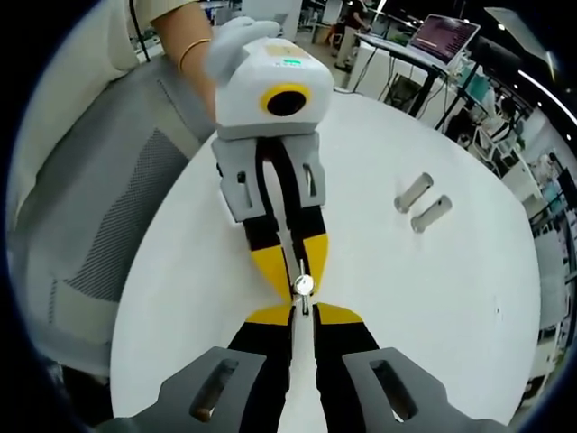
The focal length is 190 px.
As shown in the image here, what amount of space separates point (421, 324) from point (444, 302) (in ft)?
0.169

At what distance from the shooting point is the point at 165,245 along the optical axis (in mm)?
173

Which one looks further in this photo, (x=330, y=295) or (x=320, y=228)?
(x=330, y=295)

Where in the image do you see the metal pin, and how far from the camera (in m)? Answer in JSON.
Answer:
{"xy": [303, 284], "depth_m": 0.111}

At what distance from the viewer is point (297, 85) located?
0.240 feet

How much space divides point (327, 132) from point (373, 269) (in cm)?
22.8

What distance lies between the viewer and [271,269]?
12.6 cm

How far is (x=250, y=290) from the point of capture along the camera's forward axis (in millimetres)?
168

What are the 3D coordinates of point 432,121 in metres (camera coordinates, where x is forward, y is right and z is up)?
(1.389, 1.358, 1.001)

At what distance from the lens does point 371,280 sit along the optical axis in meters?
0.188

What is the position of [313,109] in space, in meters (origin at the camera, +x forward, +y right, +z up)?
(0.093, 0.008, 0.061)

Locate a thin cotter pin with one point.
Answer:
[303, 305]

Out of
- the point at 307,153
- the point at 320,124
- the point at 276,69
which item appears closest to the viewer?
the point at 276,69

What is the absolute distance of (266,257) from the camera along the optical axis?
0.125 metres

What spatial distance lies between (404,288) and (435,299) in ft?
0.194

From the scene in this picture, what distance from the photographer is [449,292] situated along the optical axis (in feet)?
0.618

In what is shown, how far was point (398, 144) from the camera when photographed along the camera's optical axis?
0.316 m

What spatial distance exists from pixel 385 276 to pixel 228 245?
173 mm

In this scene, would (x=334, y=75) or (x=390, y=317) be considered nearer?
(x=390, y=317)
